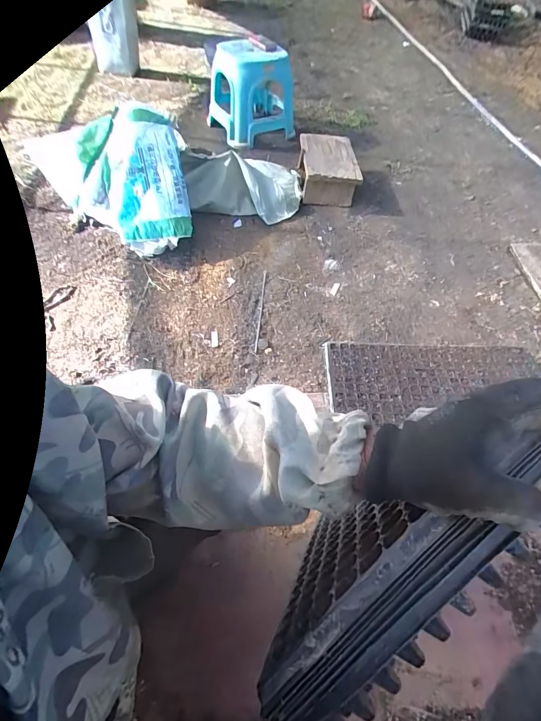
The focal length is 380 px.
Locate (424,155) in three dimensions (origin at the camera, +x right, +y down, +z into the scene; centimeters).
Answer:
(70.3, -93.7, 172.4)

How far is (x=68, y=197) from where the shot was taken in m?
1.419

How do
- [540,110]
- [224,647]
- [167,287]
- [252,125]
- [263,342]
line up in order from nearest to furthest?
[224,647] < [263,342] < [167,287] < [252,125] < [540,110]

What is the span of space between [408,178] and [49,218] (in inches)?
57.24

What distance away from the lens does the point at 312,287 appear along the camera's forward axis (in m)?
1.198

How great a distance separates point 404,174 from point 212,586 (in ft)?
5.670

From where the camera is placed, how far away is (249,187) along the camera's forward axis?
1.368 meters

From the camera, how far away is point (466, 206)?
4.930ft

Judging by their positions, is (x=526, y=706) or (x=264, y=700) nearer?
(x=526, y=706)

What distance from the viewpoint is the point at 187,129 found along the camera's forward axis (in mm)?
1862

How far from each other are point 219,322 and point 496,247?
1.031m

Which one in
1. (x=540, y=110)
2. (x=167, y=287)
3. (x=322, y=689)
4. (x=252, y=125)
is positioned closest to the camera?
(x=322, y=689)

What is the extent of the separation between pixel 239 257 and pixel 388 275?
0.500 meters

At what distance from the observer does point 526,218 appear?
4.873 ft

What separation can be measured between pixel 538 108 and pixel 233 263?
2.062m

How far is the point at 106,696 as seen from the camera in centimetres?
29.7

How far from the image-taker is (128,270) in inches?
47.18

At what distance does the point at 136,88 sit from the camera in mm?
2199

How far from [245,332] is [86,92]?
1951 millimetres

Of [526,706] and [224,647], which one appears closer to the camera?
[526,706]

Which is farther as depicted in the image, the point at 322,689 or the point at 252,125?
the point at 252,125

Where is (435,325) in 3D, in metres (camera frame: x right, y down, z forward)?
(0.481, -0.102, 1.100)

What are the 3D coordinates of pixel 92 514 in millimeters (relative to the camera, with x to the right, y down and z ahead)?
(-131, 113, 278)
